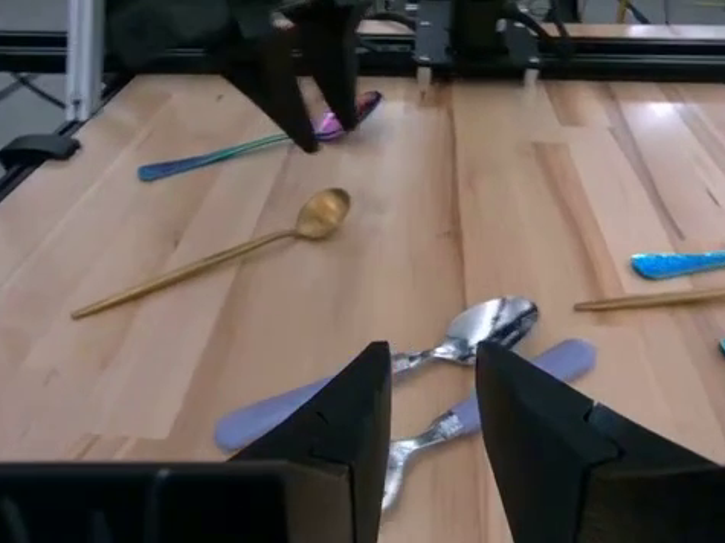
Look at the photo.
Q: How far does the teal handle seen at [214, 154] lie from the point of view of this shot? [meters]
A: Roughly 0.415 m
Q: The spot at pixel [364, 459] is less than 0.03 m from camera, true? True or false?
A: False
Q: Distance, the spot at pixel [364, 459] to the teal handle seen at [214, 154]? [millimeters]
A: Roughly 391 mm
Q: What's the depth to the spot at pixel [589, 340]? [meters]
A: Roughly 0.257 m
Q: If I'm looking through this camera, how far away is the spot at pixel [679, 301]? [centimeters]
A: Roughly 27.2 cm
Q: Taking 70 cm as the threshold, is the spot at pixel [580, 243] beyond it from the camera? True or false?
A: False
